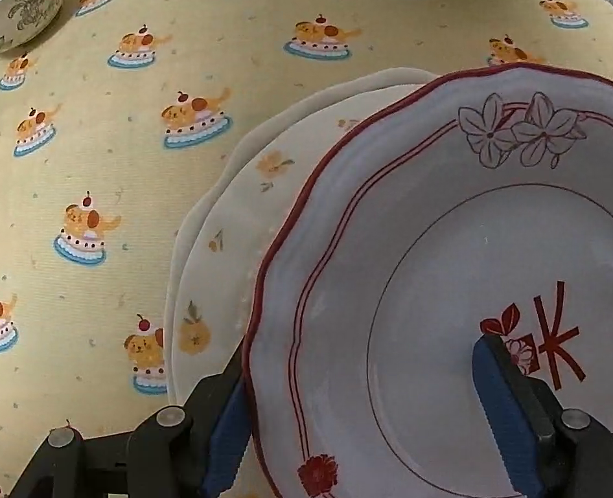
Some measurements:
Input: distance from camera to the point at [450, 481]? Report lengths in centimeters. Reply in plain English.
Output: From the lens, the point at [450, 481] is about 10.7 cm away.
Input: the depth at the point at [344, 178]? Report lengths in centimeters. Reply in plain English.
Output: The range from the camera to the point at [344, 178] is 9.4 cm.
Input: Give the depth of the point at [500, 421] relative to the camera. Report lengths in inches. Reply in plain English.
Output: In this image, the depth of the point at [500, 421] is roughly 3.2 in.
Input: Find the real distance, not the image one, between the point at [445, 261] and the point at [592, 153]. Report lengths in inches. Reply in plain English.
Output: The Euclidean distance from the point at [445, 261] to the point at [592, 153] measures 2.3 in.
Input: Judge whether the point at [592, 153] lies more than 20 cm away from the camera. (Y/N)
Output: N
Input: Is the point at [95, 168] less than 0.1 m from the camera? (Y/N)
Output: N
